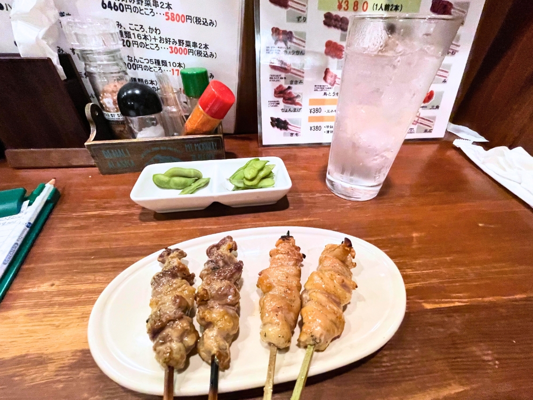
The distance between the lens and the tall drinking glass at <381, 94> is 11.7 inches.
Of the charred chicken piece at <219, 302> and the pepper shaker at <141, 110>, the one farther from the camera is the pepper shaker.
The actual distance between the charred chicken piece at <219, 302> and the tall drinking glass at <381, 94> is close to 8.6 inches.
